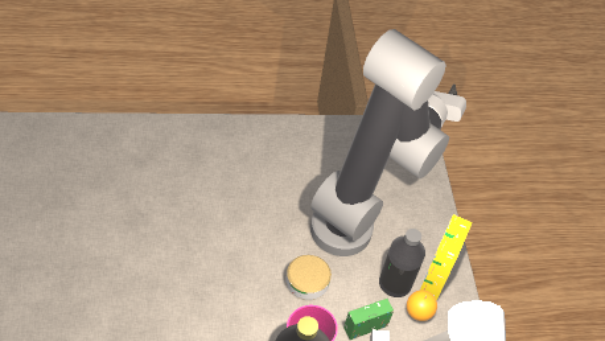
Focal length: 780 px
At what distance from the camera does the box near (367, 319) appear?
141 centimeters

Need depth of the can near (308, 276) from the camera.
149 centimeters

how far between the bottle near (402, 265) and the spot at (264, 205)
34 centimeters

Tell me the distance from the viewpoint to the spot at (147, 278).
150 centimeters

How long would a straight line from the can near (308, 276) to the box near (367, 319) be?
15 centimeters

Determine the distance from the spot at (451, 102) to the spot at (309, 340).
60 centimeters

